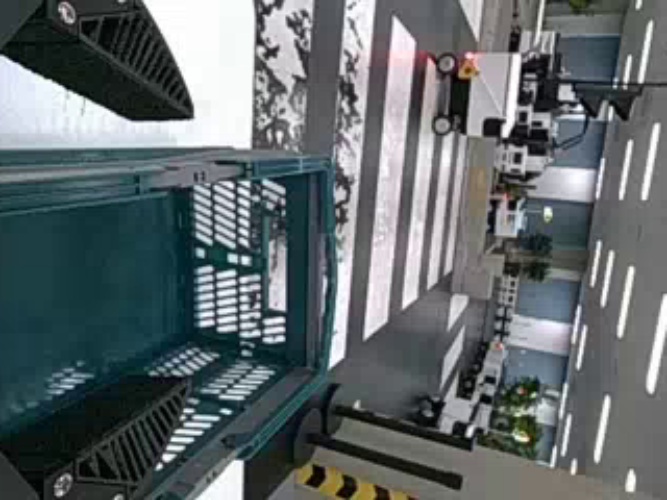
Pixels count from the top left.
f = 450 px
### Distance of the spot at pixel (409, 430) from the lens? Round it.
Around 2.7 metres.

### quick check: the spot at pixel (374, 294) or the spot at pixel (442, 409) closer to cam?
The spot at pixel (374, 294).

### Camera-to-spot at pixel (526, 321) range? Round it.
Around 14.1 metres.

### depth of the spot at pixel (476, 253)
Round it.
Around 7.1 metres.

